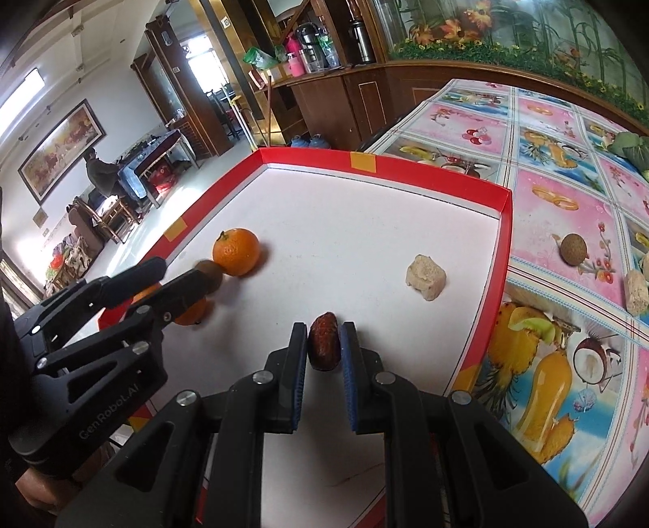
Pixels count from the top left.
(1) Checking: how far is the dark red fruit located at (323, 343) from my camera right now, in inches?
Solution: 4.5 inches or so.
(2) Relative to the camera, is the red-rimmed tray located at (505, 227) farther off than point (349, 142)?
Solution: No
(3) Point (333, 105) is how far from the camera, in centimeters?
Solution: I'd say 124.3 centimeters.
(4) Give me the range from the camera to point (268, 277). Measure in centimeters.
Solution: Approximately 17.1 centimeters.
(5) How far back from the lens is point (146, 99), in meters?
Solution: Roughly 2.934 meters.
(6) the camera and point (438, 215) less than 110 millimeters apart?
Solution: No
